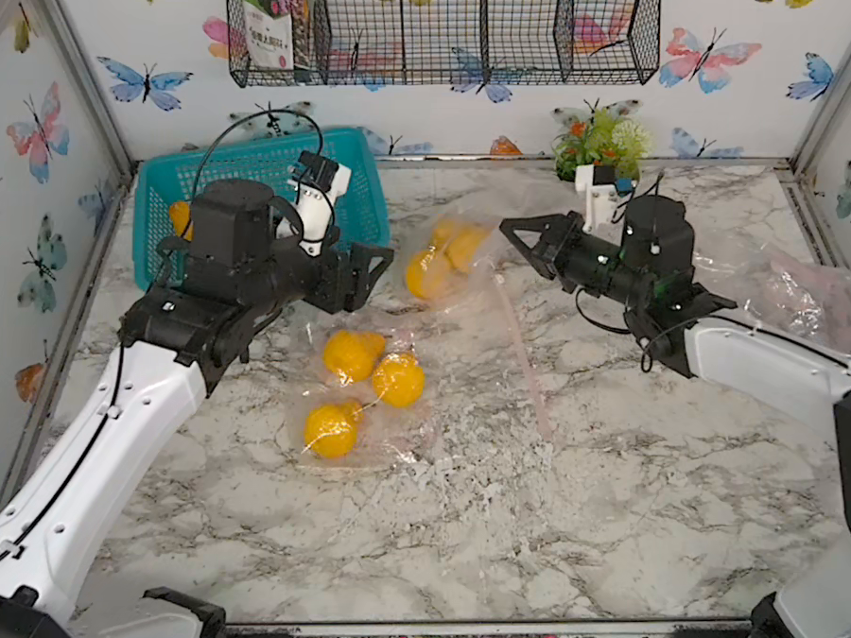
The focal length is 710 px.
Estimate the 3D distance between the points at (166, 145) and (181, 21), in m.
0.269
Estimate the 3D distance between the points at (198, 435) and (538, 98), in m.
0.742
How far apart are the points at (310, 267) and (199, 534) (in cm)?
40.5
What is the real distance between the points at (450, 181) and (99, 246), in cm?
59.5
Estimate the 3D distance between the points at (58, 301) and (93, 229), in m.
0.160
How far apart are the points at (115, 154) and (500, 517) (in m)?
0.860
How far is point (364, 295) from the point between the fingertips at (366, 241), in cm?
9.0
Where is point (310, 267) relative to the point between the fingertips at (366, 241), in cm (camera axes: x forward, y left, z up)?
-10.1, 4.4, -2.3
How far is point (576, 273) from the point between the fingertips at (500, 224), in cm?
12.0
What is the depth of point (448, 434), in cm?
92.7
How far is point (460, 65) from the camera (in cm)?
112.3
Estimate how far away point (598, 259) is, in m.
0.763
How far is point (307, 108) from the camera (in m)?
1.201
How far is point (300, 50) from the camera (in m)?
0.927
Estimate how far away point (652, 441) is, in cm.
92.2
